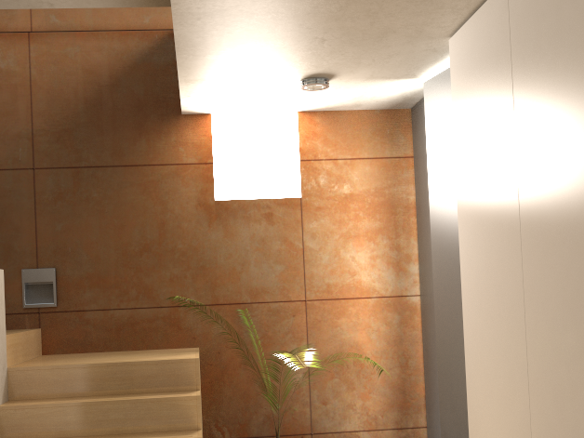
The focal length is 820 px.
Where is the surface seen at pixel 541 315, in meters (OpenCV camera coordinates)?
(0.96, 0.37, 3.19)

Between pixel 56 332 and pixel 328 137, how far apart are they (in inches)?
90.2

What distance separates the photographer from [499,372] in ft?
12.0

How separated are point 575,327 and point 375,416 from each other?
294 centimetres

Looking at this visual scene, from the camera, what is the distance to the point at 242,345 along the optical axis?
559 centimetres

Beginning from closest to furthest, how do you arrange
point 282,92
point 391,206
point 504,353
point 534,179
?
point 534,179 → point 504,353 → point 282,92 → point 391,206

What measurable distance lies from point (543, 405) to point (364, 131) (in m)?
3.00

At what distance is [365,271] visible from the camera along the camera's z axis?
5736 millimetres

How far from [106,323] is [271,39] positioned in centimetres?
238

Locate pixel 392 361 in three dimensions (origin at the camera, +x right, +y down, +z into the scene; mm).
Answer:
(701, 989, 5696)

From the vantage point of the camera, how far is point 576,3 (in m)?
2.87

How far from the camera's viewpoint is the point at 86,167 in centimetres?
559

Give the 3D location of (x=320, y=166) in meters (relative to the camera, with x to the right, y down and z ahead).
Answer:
(0.20, -0.36, 5.77)

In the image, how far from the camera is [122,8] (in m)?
5.83

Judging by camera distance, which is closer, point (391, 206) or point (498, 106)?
point (498, 106)

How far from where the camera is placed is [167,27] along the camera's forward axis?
585 cm

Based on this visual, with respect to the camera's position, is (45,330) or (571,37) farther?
(45,330)

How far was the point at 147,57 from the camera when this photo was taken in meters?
5.71

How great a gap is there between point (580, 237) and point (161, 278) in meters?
3.32

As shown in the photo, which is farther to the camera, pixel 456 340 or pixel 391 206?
pixel 391 206

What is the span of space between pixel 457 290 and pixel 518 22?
1.74 m

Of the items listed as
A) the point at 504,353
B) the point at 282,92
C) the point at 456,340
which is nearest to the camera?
the point at 504,353

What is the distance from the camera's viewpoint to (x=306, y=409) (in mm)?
5598
